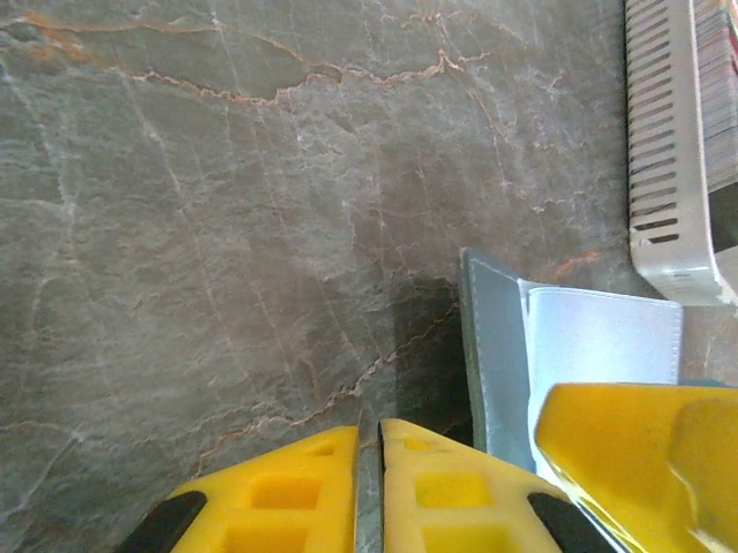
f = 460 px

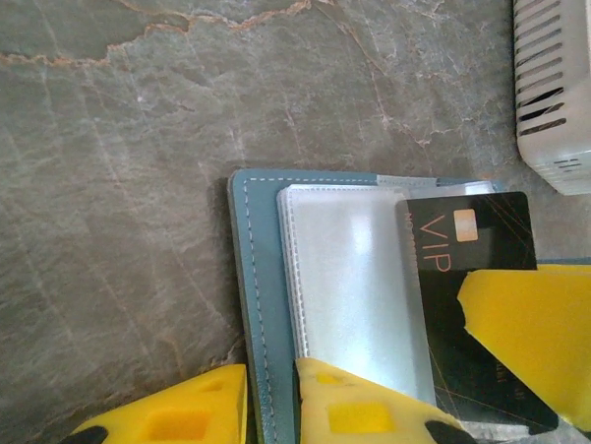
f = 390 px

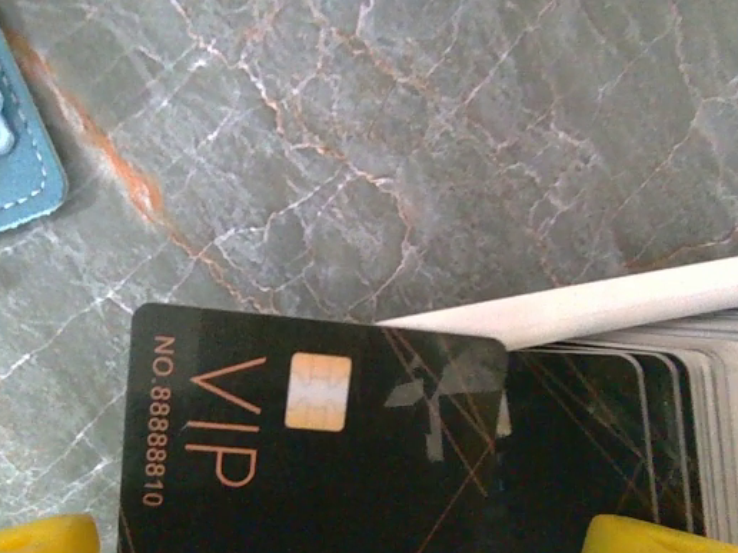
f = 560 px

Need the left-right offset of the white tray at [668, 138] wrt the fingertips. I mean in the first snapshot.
Right: 17.4 cm.
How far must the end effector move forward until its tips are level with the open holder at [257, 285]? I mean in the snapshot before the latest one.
1.3 cm.
